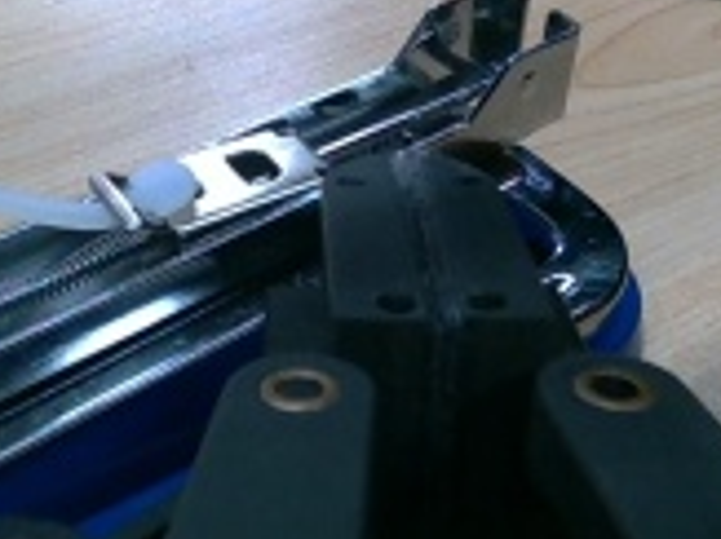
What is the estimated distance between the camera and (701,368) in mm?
133

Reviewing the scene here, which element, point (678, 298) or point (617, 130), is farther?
point (617, 130)

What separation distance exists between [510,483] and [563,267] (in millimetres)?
33

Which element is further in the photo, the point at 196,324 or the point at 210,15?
the point at 210,15

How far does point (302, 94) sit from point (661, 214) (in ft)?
0.215

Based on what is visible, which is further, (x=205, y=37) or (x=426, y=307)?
(x=205, y=37)

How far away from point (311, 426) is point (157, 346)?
0.084 feet

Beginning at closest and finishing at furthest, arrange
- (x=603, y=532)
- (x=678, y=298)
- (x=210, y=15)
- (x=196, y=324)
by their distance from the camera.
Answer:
1. (x=603, y=532)
2. (x=196, y=324)
3. (x=678, y=298)
4. (x=210, y=15)

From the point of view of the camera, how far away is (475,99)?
11.5 cm

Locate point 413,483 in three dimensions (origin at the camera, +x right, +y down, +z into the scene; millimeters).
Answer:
(4, 17, 81)

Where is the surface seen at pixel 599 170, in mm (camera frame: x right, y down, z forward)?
(40, -17, 163)

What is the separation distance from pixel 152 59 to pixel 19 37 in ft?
0.092

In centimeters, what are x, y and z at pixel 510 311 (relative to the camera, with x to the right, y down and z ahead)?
(1.2, 0.3, 7.8)

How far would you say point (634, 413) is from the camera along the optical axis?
0.070 meters

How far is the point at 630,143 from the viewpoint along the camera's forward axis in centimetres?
16.9

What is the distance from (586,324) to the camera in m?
0.103

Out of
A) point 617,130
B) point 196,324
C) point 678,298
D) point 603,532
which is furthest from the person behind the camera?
point 617,130

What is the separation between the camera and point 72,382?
0.271 ft

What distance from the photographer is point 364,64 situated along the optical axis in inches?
7.20

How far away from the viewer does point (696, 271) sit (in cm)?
14.7

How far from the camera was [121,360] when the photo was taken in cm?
8.5

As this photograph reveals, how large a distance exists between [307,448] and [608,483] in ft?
0.063

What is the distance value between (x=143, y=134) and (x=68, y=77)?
0.078 feet
